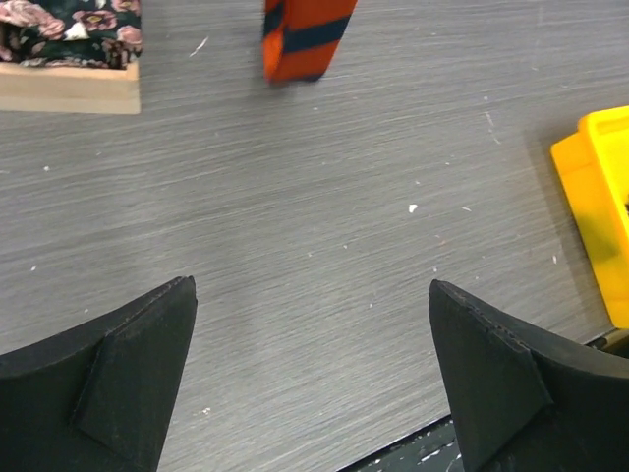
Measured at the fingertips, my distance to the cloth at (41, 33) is 23.2 centimeters.
